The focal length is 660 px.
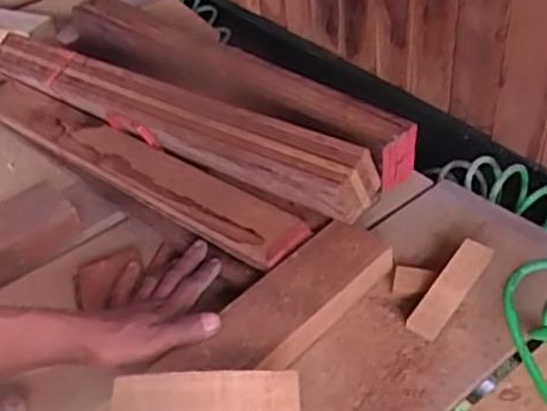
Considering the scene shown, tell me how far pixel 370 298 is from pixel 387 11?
0.36m

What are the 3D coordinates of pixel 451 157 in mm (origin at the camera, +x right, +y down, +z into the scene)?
(229, -62, 849)

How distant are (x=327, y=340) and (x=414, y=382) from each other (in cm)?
8.8

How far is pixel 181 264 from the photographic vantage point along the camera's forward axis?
2.151 feet

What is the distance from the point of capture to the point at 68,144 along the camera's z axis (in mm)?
797

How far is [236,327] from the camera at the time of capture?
590 mm

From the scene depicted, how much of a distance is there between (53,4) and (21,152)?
1.412ft

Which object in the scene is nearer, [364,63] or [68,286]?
[68,286]

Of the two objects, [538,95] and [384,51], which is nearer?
[538,95]

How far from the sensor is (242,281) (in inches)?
25.93

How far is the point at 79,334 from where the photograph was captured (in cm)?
53.8

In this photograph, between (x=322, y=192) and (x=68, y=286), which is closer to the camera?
(x=322, y=192)

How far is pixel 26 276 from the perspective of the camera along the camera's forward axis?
0.69 metres

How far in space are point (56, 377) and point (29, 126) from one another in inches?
13.70

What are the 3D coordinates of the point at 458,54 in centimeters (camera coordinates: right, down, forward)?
(21.3, -17.3, 75.6)

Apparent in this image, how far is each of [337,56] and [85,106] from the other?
1.169 ft

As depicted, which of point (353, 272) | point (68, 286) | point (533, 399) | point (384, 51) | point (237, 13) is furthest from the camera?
point (237, 13)

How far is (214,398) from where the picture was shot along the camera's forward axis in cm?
52.2

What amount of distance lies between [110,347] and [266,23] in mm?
644

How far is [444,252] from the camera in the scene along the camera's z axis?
664mm

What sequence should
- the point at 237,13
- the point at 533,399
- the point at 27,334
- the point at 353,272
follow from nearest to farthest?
the point at 27,334
the point at 533,399
the point at 353,272
the point at 237,13

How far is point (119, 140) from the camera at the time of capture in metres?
0.79

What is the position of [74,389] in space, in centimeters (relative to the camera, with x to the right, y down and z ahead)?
(-17.9, 16.4, 60.0)
